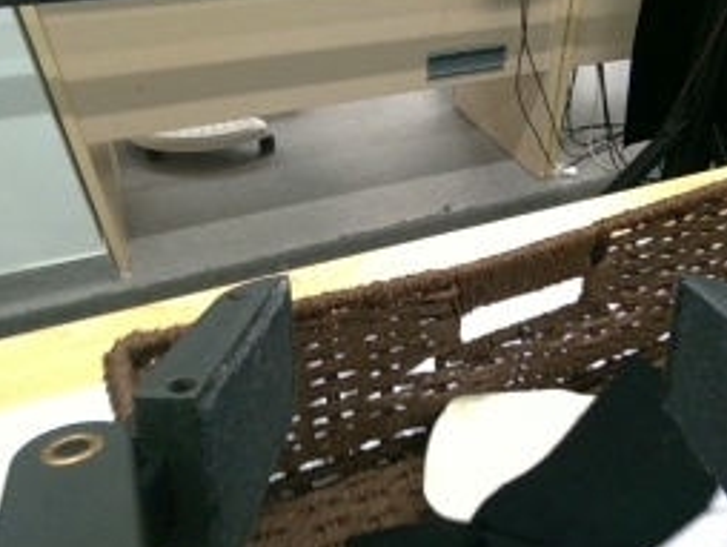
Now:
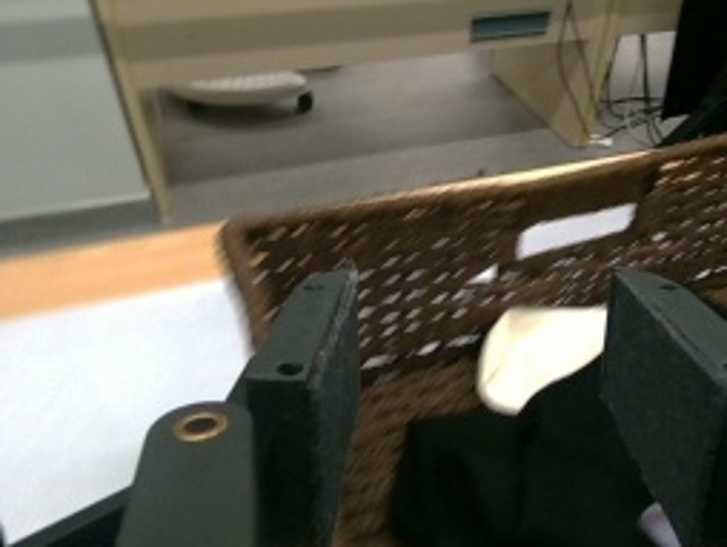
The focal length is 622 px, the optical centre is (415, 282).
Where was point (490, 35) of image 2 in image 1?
[447, 72]
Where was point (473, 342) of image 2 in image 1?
[418, 435]
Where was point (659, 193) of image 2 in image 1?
[609, 262]
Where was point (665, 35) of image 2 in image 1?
[621, 63]
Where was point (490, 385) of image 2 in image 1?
[439, 485]
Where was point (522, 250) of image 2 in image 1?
[463, 336]
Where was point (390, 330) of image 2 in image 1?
[323, 433]
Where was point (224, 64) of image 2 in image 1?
[178, 114]
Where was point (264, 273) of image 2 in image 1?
hidden
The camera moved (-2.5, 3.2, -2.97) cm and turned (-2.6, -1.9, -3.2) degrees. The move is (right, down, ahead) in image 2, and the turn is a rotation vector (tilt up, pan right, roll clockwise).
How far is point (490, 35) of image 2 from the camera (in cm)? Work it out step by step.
Same point in image 1: (447, 72)
Lens distortion: small
With the camera's turn undone = (447, 72) rotated by (2.6, 1.9, 3.2) degrees = (481, 42)
Shift in x = 481 − 490 = -9 px, too small to triangulate
Depth by eye ≈ 154.6 cm
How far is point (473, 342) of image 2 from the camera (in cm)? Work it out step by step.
Same point in image 1: (418, 435)
Lens distortion: small
With the camera's turn undone = (418, 435) rotated by (2.6, 1.9, 3.2) degrees = (431, 406)
Shift in y = 406 − 342 = 64 px
Pixels from centre = 406 − 282 = 124 px
Depth = (focal length × move down − pixels from centre × move ahead) / shift = (622 × 3.2 − 124 × (-2.97)) / 64 = (1990.4 − (-368.28)) / 64 = 2358.68 / 64 = 36.9 cm
